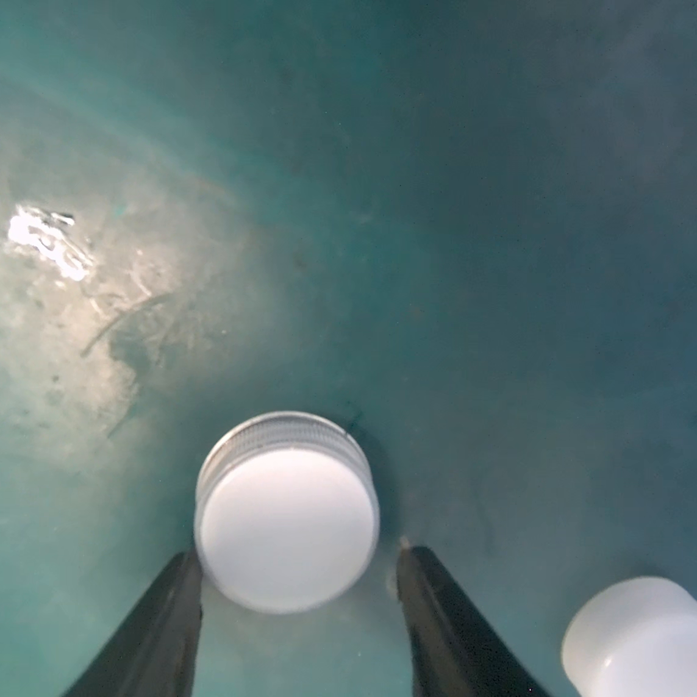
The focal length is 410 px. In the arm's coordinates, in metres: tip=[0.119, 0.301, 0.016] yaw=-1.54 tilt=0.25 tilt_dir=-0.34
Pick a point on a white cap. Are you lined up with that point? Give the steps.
White cap: pixel (286, 504)
Spot straight below the gripper: (295, 576)
Offset right in the picture ≈ -0.002 m
Offset up in the picture ≈ 0.022 m
Picture right, in the arm's axes = (cos(yaw), sin(yaw)) = (cos(-1.54), sin(-1.54)) = (0.031, -1.000)
Picture up, in the arm's axes = (-sin(yaw), cos(yaw)) = (1.000, 0.031)
Move = offset right * picture right + offset up * picture up = -0.002 * (0.031, -1.000) + 0.022 * (1.000, 0.031) = (0.022, 0.003) m
Target = tip + move = (0.119, 0.301) + (0.022, 0.003) = (0.141, 0.304) m
Distance to move = sqrt(0.022^2 + 0.003^2) = 0.022 m
Lined up (within 0.02 m)? 0.022 >= 0.02, so no
